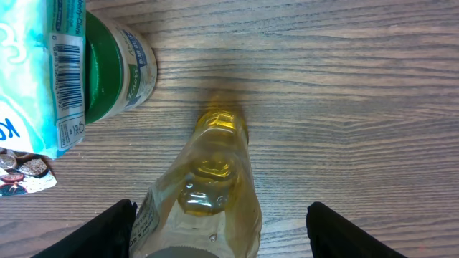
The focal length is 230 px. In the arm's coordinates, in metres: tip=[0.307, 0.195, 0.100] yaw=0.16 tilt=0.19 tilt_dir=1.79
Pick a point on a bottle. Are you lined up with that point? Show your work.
Bottle: pixel (198, 219)
Where the gripper would land: (229, 139)
Offset right in the image: about -0.008 m
Offset up in the image: about 0.012 m, after correcting for the viewing angle (in raw pixels, the point is below the landing spot)
Image right, in the arm's axes = (cos(yaw), sin(yaw)) = (cos(0.16), sin(0.16)) = (0.987, 0.159)
Image up, in the arm's axes = (-sin(yaw), cos(yaw)) = (-0.159, 0.987)
Move = offset right * image right + offset up * image up = -0.008 * (0.987, 0.159) + 0.012 * (-0.159, 0.987) = (-0.010, 0.011) m
Target = tip + move = (0.307, 0.195) + (-0.010, 0.011) = (0.297, 0.206) m
Distance to move = sqrt((-0.010)^2 + 0.011^2) = 0.015 m
Lined up (within 0.02 m)? 0.015 < 0.02, so yes
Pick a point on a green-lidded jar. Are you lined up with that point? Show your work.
Green-lidded jar: pixel (122, 68)
Where the gripper would land: (229, 139)
Offset right in the image: about -0.058 m
Offset up in the image: about 0.058 m
Image right, in the arm's axes = (cos(yaw), sin(yaw)) = (cos(0.16), sin(0.16)) = (0.987, 0.159)
Image up, in the arm's axes = (-sin(yaw), cos(yaw)) = (-0.159, 0.987)
Move = offset right * image right + offset up * image up = -0.058 * (0.987, 0.159) + 0.058 * (-0.159, 0.987) = (-0.066, 0.048) m
Target = tip + move = (0.307, 0.195) + (-0.066, 0.048) = (0.241, 0.243) m
Distance to move = sqrt((-0.066)^2 + 0.048^2) = 0.082 m
Lined up (within 0.02 m)? 0.082 >= 0.02, so no
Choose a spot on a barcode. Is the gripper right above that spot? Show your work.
Barcode: pixel (67, 52)
Where the gripper would land: (229, 139)
Offset right in the image: about -0.064 m
Offset up in the image: about 0.064 m
Image right, in the arm's axes = (cos(yaw), sin(yaw)) = (cos(0.16), sin(0.16)) = (0.987, 0.159)
Image up, in the arm's axes = (-sin(yaw), cos(yaw)) = (-0.159, 0.987)
Move = offset right * image right + offset up * image up = -0.064 * (0.987, 0.159) + 0.064 * (-0.159, 0.987) = (-0.073, 0.053) m
Target = tip + move = (0.307, 0.195) + (-0.073, 0.053) = (0.234, 0.248) m
Distance to move = sqrt((-0.073)^2 + 0.053^2) = 0.090 m
Lined up (within 0.02 m)? 0.090 >= 0.02, so no
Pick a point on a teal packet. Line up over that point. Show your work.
Teal packet: pixel (41, 24)
Where the gripper would land: (229, 139)
Offset right in the image: about -0.063 m
Offset up in the image: about 0.072 m
Image right, in the arm's axes = (cos(yaw), sin(yaw)) = (cos(0.16), sin(0.16)) = (0.987, 0.159)
Image up, in the arm's axes = (-sin(yaw), cos(yaw)) = (-0.159, 0.987)
Move = offset right * image right + offset up * image up = -0.063 * (0.987, 0.159) + 0.072 * (-0.159, 0.987) = (-0.074, 0.061) m
Target = tip + move = (0.307, 0.195) + (-0.074, 0.061) = (0.233, 0.256) m
Distance to move = sqrt((-0.074)^2 + 0.061^2) = 0.096 m
Lined up before the move (within 0.02 m)? 0.096 >= 0.02, so no
